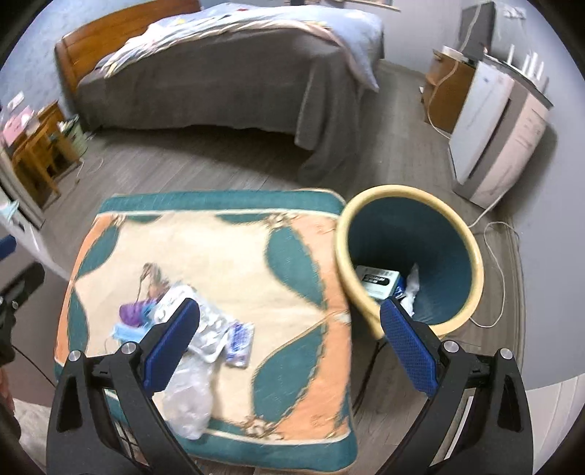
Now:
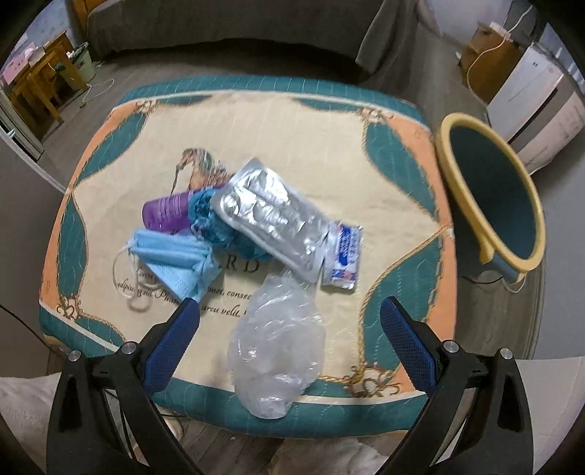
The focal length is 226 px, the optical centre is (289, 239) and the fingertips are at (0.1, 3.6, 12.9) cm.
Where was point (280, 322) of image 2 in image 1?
[182, 383]
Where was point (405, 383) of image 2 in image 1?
[289, 432]
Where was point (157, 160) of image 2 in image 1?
[128, 269]
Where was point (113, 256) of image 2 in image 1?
[104, 336]
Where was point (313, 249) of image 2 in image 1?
[212, 341]
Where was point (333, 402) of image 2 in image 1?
[235, 437]
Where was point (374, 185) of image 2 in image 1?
[268, 287]
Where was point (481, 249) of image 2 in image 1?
[371, 329]
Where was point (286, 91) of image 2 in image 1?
[211, 209]
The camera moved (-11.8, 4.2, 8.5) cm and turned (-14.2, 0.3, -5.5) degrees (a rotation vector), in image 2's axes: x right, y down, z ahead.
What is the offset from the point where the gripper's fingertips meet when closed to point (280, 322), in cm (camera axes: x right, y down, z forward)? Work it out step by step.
Match in image 1: (182, 383)
Lens distortion: too large to triangulate
Estimated depth: about 13.0 cm
Right of the camera: about -0.5 cm
Down from the camera: about 5.0 cm
Offset = (right, down, depth) - fingertips = (-0.5, 5.0, 13.0) - (0.1, 3.6, 12.9) = (-0.6, 1.4, 0.1) cm
If I closed now, would that point be between the fingertips? maybe
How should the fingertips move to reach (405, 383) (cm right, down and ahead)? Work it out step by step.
Match in image 1: (289, 432)
Lens distortion: too large to triangulate
Estimated depth: about 14.3 cm
Right of the camera: about 9.8 cm
Down from the camera: about 12.2 cm
Offset = (right, down, depth) - fingertips = (9.8, 12.2, 14.3) - (0.1, 3.6, 12.9) = (9.7, 8.6, 1.4) cm
If I closed now, would that point be between the fingertips? no
